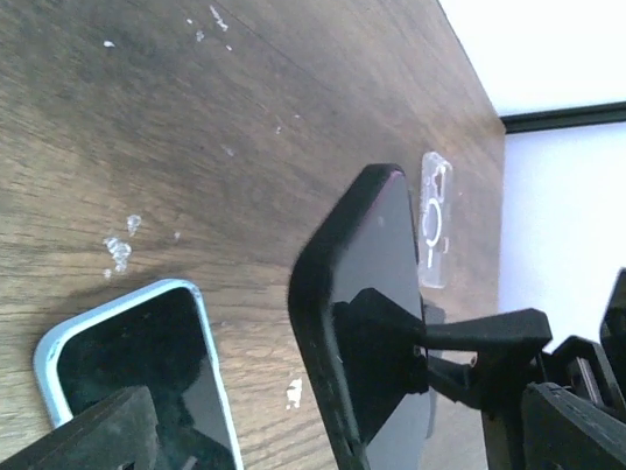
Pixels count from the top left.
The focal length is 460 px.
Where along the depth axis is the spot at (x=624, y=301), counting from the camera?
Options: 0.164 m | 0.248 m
0.164 m
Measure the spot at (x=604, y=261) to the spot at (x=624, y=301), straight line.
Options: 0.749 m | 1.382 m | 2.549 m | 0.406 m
0.749 m
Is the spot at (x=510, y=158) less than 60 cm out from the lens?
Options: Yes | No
No
